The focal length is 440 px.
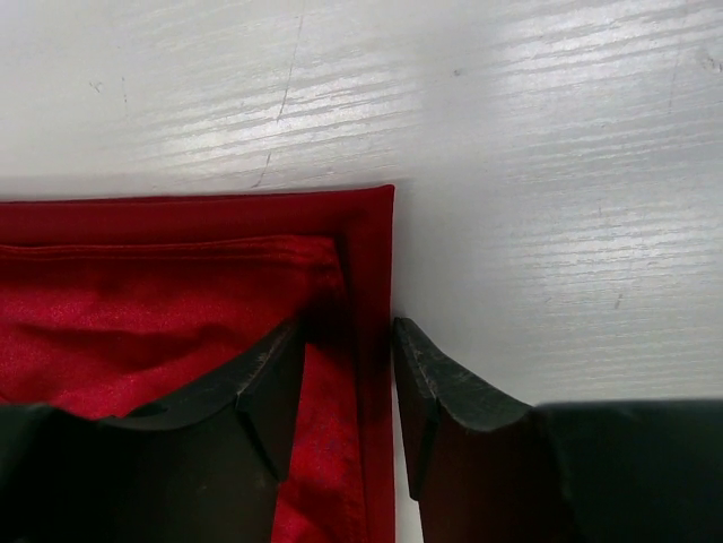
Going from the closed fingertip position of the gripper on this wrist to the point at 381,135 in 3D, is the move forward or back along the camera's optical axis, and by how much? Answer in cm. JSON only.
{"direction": "back", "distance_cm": 2.2}

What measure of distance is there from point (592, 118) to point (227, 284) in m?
0.121

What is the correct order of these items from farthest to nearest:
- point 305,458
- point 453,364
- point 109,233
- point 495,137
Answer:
point 305,458 → point 109,233 → point 495,137 → point 453,364

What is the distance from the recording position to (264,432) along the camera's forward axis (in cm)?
9.2

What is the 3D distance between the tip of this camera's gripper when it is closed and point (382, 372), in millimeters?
21

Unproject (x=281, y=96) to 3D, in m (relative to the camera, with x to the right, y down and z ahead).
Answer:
(-0.024, -0.053, 0.128)

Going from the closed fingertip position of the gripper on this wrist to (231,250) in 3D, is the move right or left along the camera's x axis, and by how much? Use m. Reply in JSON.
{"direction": "left", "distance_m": 0.038}

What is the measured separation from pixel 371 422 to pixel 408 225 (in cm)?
7.4

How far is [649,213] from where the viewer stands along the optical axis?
0.123m

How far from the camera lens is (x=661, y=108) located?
0.113 meters

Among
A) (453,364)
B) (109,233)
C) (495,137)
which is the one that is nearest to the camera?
(453,364)

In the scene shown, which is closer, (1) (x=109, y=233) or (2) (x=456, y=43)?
(2) (x=456, y=43)

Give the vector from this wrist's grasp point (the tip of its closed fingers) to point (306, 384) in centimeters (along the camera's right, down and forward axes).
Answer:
(-1.5, 2.2, 1.1)

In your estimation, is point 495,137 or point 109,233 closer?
point 495,137

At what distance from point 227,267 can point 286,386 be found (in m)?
0.052

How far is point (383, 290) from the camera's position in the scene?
143 mm

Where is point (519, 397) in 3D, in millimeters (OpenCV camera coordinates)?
(54, 41, 153)

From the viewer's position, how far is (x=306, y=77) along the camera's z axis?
12.5 centimetres

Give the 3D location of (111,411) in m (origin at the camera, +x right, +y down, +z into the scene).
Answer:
(-0.103, 0.054, 0.178)

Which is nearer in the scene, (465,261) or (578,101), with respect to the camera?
(578,101)

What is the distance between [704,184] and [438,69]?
0.078 meters

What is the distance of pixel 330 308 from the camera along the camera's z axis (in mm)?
147

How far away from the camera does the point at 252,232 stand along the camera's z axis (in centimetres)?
14.1

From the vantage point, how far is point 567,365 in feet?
0.475

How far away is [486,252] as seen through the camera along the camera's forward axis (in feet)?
0.444

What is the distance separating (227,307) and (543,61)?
0.122m

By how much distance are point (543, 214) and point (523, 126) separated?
0.085 ft
